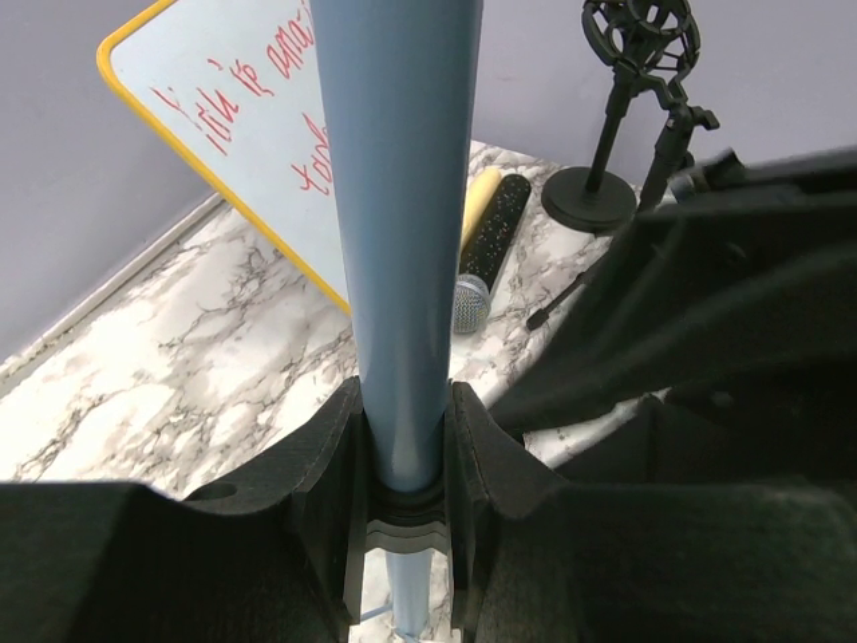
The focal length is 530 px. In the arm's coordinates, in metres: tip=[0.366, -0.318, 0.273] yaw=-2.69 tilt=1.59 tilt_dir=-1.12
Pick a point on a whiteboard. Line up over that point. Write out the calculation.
Whiteboard: pixel (218, 73)
Where the gripper would land: (410, 613)
Error right in the image ≈ -0.157 m
Error up in the image ≈ 0.330 m
Image right, in the arm's axes = (cos(yaw), sin(yaw)) = (cos(-2.69), sin(-2.69)) = (-0.900, -0.436)
Image up, in the arm's axes = (-sin(yaw), cos(yaw)) = (0.436, -0.900)
Move = error right * image right + error up * image up = -0.157 * (-0.900, -0.436) + 0.330 * (0.436, -0.900) = (0.285, -0.229) m
Goal = tip + move = (0.366, -0.318) + (0.285, -0.229) = (0.651, -0.547) m
Distance to move = sqrt(0.285^2 + (-0.229)^2) = 0.366 m
Already lined up (within 0.02 m)? 0.366 >= 0.02, so no
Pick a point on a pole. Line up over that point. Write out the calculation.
Pole: pixel (397, 60)
Where the gripper would land: (410, 613)
Error right in the image ≈ 0.000 m
Error up in the image ≈ -0.021 m (measured parallel to the ground, though from here the point appears above the landing spot)
Image right, in the arm's axes = (cos(yaw), sin(yaw)) = (cos(-2.69), sin(-2.69)) = (-0.900, -0.436)
Image up, in the arm's axes = (-sin(yaw), cos(yaw)) = (0.436, -0.900)
Move = error right * image right + error up * image up = 0.000 * (-0.900, -0.436) + (-0.021) * (0.436, -0.900) = (-0.009, 0.019) m
Goal = tip + move = (0.366, -0.318) + (-0.009, 0.019) = (0.357, -0.299) m
Distance to move = sqrt((-0.009)^2 + 0.019^2) = 0.021 m
Already lined up (within 0.02 m)? 0.021 >= 0.02, so no
